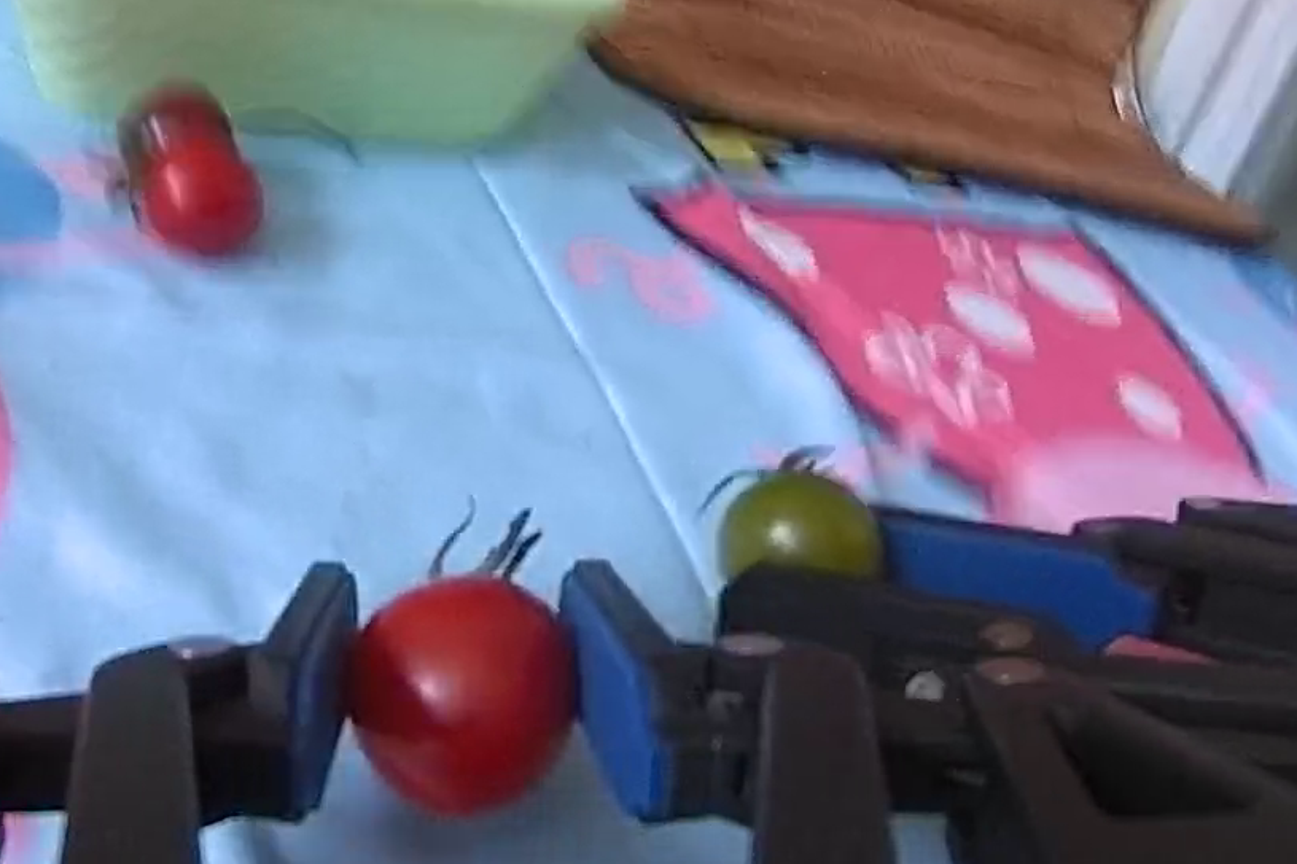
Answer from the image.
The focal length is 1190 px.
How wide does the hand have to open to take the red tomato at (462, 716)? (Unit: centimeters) 2.8 centimeters
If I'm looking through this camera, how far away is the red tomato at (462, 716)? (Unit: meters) 0.130 meters
